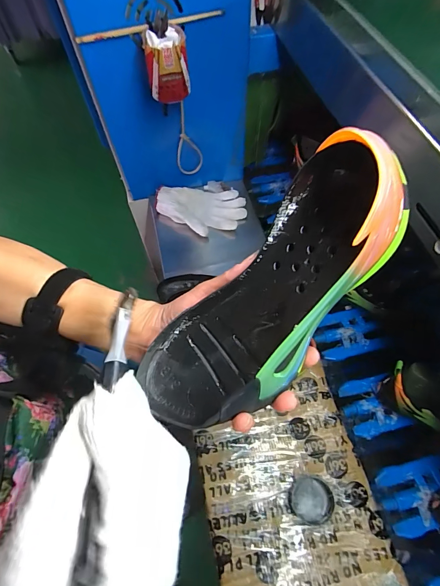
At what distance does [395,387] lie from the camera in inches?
20.41

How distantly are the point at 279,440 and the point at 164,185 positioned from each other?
0.586 metres

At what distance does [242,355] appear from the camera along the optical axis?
0.830 feet

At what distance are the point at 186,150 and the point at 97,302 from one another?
0.519 m

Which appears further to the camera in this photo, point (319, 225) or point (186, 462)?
point (319, 225)

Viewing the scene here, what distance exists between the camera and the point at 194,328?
275 mm

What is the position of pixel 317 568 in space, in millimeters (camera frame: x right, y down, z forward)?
(133, 377, 450)

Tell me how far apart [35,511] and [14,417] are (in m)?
0.171

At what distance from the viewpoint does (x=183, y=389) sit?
263mm

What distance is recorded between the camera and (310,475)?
49.3cm

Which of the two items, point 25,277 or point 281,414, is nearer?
point 25,277

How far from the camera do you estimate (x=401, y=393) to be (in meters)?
0.517

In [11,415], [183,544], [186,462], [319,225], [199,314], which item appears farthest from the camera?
[183,544]

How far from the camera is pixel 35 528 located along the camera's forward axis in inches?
6.22

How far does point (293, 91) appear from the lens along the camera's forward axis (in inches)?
28.67

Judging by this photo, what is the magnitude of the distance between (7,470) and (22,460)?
15 mm

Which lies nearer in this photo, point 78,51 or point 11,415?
point 11,415

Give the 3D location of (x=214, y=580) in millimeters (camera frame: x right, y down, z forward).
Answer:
(-17, 835, 956)

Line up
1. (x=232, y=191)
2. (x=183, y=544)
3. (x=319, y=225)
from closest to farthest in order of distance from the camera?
(x=319, y=225) < (x=232, y=191) < (x=183, y=544)

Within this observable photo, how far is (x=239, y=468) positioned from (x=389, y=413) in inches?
11.16

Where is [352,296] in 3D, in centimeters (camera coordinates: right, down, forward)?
(25.4, 0.6, 63.0)

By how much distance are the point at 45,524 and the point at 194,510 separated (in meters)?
1.161

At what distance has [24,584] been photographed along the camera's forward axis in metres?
0.151
